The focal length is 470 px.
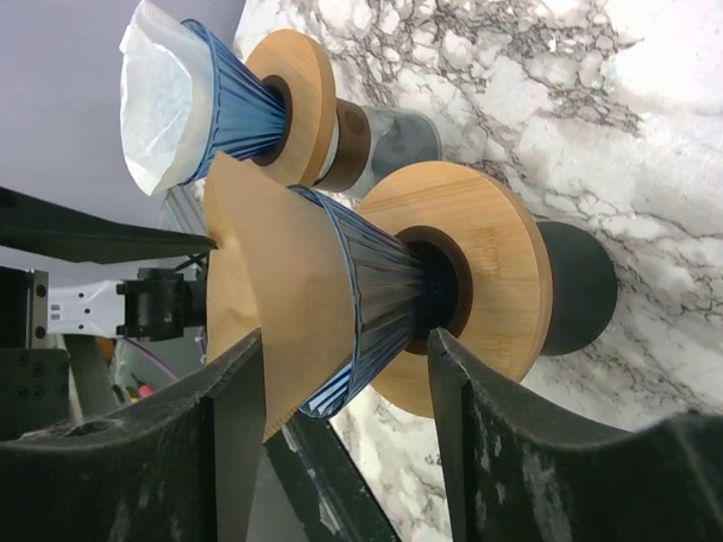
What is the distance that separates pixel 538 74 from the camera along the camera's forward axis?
1.074 feet

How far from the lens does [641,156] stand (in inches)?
10.94

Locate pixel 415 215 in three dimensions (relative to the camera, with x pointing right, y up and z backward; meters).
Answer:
(0.026, 0.026, -0.223)

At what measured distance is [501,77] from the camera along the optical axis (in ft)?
1.143

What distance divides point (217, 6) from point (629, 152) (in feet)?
2.024

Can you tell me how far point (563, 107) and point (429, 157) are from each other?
11.2 cm

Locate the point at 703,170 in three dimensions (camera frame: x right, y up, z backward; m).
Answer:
(0.191, 0.056, -0.255)

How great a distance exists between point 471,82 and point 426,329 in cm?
23.9

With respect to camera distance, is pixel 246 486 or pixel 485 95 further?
pixel 485 95

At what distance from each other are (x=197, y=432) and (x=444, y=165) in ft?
0.535

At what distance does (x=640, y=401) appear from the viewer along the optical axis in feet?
0.909

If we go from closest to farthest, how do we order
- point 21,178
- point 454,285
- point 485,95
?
point 454,285 < point 485,95 < point 21,178

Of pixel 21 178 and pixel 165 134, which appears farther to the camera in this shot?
pixel 21 178

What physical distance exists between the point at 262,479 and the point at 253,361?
53.7cm

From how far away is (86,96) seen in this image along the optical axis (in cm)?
66.1

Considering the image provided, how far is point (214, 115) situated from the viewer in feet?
0.819

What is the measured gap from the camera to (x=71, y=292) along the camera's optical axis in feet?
1.642

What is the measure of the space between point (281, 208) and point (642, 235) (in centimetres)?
22.8

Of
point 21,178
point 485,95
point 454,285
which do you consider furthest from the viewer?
point 21,178

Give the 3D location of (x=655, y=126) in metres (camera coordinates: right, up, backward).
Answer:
(0.175, 0.086, -0.272)

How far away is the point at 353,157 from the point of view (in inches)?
13.21

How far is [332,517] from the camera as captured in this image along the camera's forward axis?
490 millimetres

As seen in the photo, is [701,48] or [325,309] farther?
[701,48]
